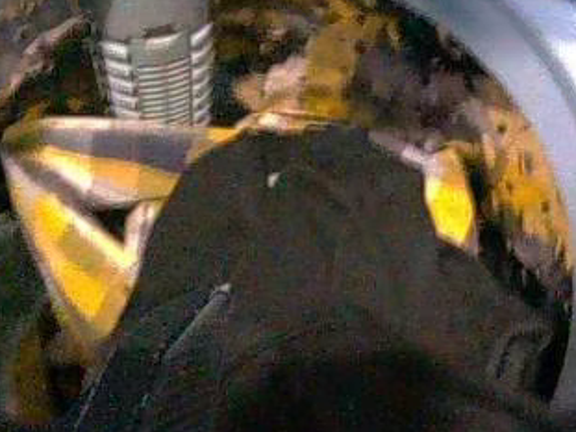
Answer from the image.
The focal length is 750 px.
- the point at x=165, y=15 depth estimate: 45.7 cm
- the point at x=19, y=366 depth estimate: 56.7 cm
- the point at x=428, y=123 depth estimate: 54.1 cm
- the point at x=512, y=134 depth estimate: 47.4 cm
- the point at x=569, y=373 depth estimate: 33.3 cm
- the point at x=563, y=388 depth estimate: 33.5 cm
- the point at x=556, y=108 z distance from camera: 33.8 cm
